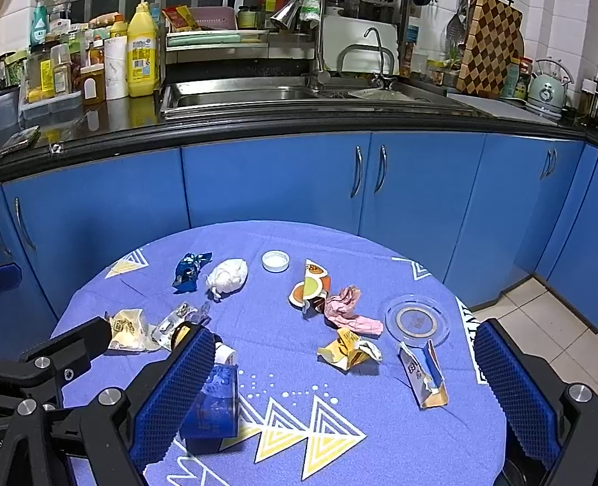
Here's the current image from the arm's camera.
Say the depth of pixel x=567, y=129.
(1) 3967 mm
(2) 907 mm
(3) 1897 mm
(2) 907 mm
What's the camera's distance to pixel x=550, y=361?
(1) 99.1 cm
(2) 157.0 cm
(1) 99.1 cm
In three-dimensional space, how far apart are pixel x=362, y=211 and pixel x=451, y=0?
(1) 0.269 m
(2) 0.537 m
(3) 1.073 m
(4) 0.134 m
(3) 1.073 m
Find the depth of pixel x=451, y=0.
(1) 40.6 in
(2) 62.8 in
(1) 40.6 in
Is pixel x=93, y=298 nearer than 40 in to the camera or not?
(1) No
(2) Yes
(2) Yes
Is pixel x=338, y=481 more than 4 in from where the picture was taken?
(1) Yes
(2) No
(1) Yes
